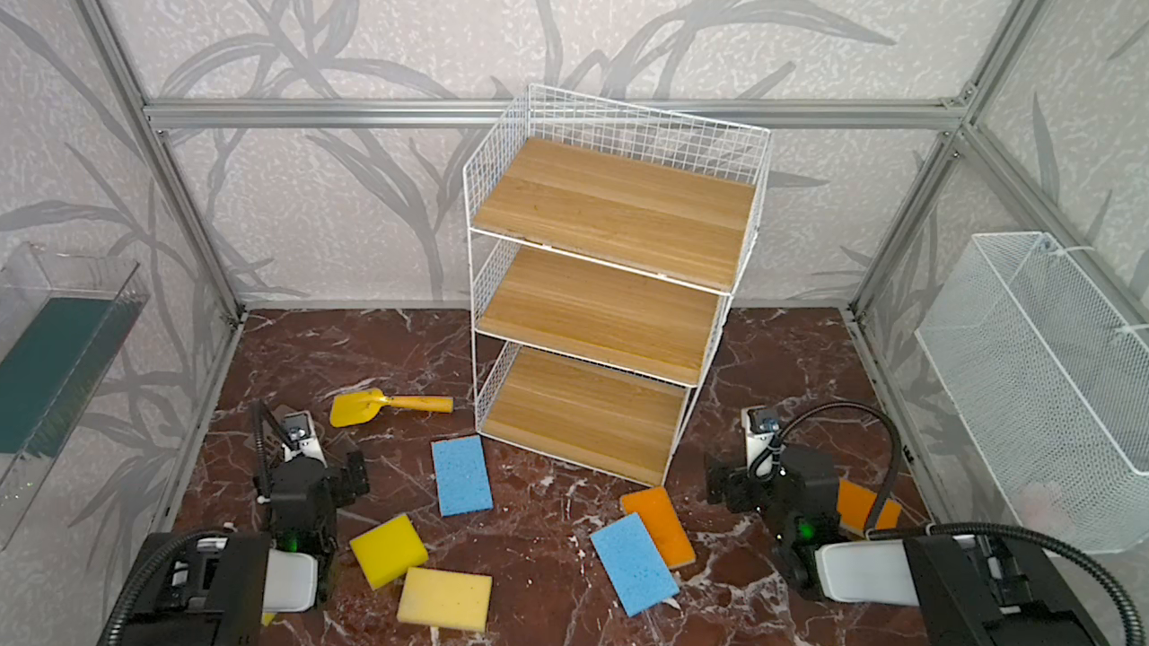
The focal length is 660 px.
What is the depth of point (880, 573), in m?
0.603
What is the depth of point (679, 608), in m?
0.881
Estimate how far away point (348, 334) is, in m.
1.204
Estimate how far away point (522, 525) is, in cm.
95.9
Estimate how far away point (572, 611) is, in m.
0.881
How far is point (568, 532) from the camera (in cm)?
95.0
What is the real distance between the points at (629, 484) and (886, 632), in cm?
38.0
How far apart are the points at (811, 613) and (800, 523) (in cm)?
21.7
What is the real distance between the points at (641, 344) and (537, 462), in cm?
28.2
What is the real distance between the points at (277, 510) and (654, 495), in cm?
52.6
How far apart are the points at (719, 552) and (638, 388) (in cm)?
28.9
